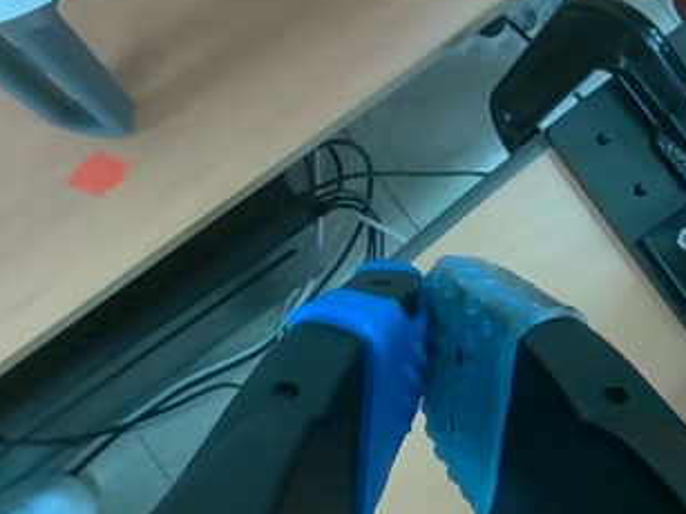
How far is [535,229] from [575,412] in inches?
13.25

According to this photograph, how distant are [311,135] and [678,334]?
0.202m

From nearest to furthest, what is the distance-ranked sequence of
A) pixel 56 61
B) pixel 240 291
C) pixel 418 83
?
pixel 56 61 → pixel 240 291 → pixel 418 83

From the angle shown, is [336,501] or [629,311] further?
[629,311]

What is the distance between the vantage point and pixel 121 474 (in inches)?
41.85

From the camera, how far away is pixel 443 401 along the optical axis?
125 millimetres

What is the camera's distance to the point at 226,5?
0.446m

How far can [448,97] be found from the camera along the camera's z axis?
103.2 centimetres

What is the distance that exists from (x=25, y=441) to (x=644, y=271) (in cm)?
40.8

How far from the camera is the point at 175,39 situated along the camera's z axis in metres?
0.445

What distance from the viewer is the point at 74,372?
22.67 inches

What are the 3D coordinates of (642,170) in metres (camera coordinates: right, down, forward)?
(0.141, -0.041, 0.414)

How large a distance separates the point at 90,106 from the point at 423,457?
21.6cm

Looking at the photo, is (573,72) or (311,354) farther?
(573,72)

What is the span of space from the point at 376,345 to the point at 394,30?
1.195ft

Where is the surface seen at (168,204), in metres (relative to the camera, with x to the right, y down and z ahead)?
(-0.087, -0.026, 0.440)

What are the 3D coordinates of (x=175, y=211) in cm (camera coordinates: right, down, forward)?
(-8.4, -2.3, 44.0)

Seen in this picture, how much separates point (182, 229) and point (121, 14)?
0.113 metres

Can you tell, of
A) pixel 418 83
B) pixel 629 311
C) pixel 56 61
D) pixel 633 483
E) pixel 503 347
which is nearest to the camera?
pixel 633 483

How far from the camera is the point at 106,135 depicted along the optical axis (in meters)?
0.429

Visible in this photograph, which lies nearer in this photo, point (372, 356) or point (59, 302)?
point (372, 356)

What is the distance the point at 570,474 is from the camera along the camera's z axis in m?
0.091

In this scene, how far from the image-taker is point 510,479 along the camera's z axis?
10.5 centimetres
